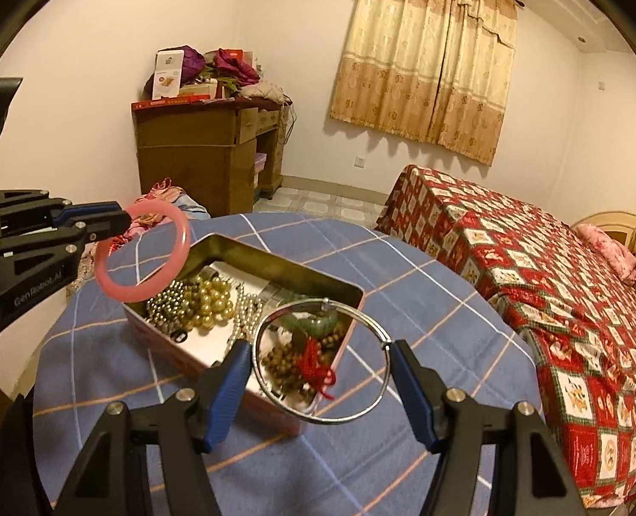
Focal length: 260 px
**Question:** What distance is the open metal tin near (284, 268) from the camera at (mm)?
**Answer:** 289

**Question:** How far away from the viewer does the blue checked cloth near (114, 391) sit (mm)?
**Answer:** 154

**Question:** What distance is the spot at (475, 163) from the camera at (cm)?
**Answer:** 198

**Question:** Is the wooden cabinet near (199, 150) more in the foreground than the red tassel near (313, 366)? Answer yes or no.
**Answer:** no

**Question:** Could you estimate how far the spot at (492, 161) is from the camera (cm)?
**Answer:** 187

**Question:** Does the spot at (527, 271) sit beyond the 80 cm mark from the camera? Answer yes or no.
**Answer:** no

